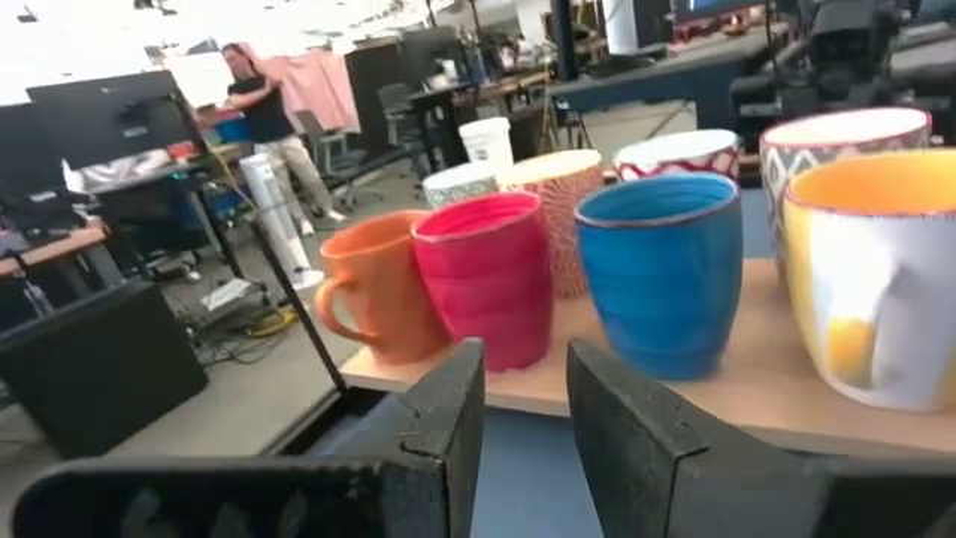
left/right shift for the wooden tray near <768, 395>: Right 141 mm
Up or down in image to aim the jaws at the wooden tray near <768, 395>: Down
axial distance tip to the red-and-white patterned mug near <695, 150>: 229 mm
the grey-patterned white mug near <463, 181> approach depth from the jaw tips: 319 mm
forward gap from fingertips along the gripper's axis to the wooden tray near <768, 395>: 120 mm
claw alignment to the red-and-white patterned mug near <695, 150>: Right 129 mm, up 24 mm
